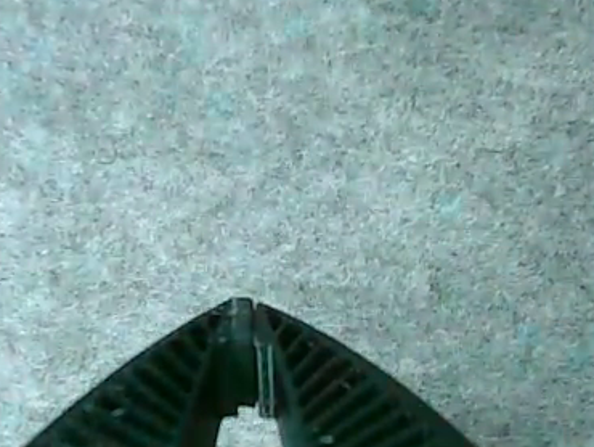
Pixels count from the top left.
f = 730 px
The spot at (392, 124) lies at roughly 17.9 cm from the camera.
Relative to the camera, the spot at (309, 113) sits at a depth of 17.7 cm.
The distance from the camera to the spot at (437, 351) is 21.5 cm.
Of the spot at (337, 373) and the spot at (577, 2), the more distant from the viewpoint is the spot at (577, 2).
The spot at (370, 55) appears at a camera distance of 17.0 cm.
